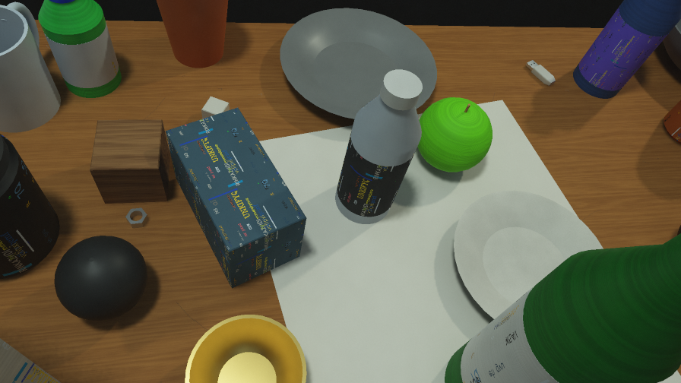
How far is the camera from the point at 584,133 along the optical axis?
0.618 m

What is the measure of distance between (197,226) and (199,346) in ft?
0.417

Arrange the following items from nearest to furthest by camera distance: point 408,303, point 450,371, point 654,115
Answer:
point 450,371 → point 408,303 → point 654,115

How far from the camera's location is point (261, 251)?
0.417m

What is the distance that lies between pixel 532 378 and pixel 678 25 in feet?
2.240

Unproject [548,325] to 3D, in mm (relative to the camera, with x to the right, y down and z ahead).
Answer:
(114, 74, 278)

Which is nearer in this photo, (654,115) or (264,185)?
(264,185)

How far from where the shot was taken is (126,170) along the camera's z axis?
43.4cm

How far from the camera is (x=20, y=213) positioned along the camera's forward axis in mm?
379

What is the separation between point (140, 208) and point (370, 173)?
214 millimetres

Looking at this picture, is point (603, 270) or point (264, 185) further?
point (264, 185)

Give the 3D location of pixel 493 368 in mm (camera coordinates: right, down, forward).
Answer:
(103, 119, 342)

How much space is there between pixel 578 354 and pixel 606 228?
32.8 centimetres

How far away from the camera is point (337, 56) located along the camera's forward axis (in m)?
0.622

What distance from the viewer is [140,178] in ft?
1.466

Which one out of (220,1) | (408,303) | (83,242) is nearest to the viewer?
(83,242)

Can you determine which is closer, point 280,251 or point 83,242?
point 83,242

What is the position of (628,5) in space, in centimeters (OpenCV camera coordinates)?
(32.6, -21.1, 57.4)

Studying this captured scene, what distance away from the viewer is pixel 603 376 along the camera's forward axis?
0.260 metres

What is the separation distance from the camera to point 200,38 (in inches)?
21.35

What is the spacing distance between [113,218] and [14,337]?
12.3 centimetres

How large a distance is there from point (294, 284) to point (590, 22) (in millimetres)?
848

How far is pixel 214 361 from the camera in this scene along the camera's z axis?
40.2 centimetres
